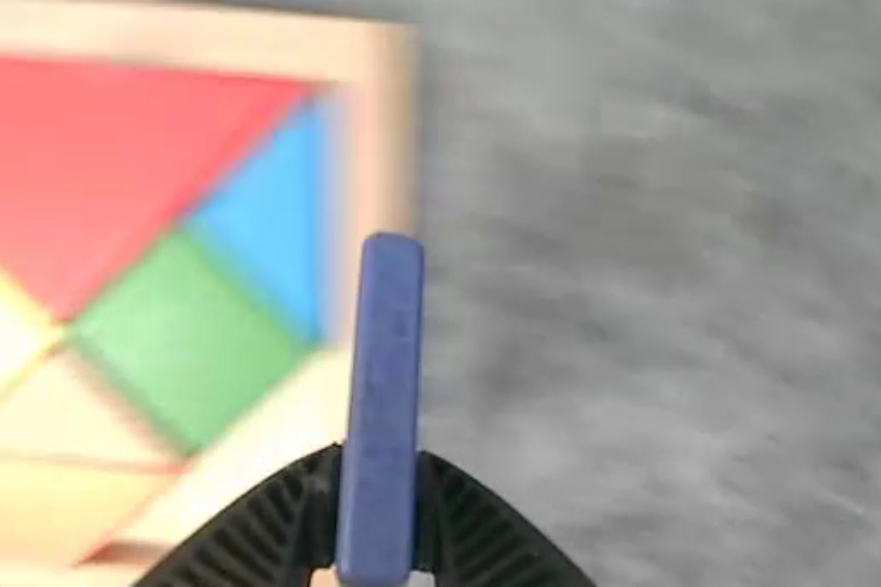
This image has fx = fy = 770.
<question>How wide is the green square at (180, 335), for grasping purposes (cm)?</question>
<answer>It measures about 3.4cm.</answer>
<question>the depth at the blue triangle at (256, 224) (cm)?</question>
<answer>Its depth is about 14.1cm.</answer>
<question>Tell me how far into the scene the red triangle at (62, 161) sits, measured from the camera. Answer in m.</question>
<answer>It's about 0.138m away.</answer>
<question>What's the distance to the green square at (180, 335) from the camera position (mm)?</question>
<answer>Roughly 147mm from the viewpoint.</answer>
